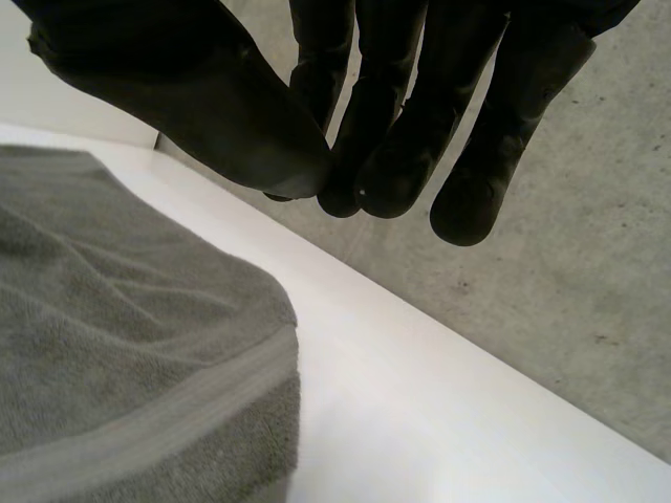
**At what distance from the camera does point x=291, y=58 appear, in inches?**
32.0 in

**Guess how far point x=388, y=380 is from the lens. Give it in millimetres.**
471 mm

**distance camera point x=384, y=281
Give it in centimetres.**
74.3 cm

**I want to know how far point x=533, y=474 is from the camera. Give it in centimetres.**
41.2 cm

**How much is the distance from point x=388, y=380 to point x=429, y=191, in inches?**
13.8 in

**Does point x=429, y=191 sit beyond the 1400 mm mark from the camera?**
No

